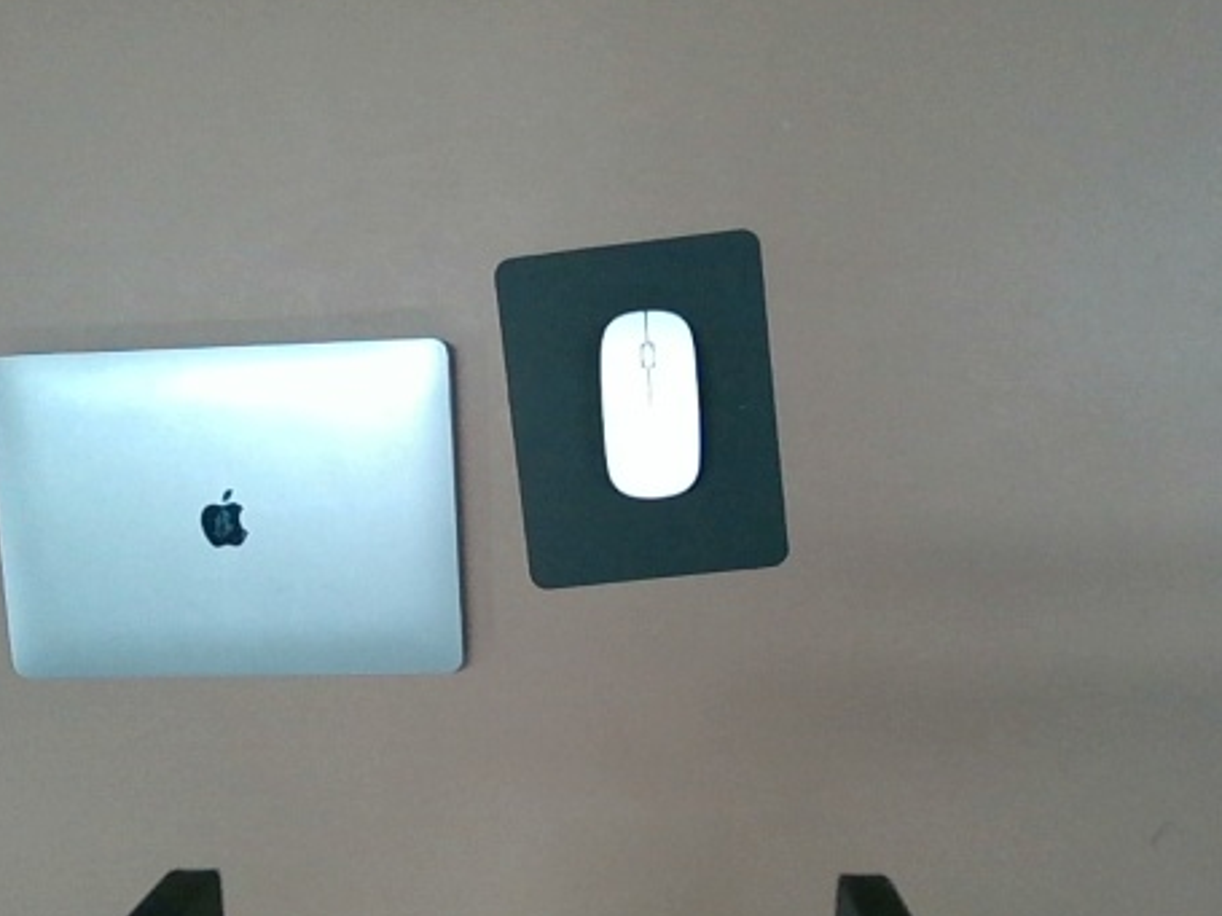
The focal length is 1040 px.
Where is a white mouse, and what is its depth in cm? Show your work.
Location: (648, 363)
Edges: (645, 309), (655, 497)
Apparent size = sqrt((655 - 645)**2 + (497 - 309)**2) = 188 px
Actual size ~ 11.4 cm
Distance from the camera = focal length * actual size / apparent size = 1040 * 11.4 / 188 = 63.1 cm
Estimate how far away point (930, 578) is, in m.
0.653
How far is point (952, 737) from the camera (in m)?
0.664
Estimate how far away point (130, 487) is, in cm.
66.8
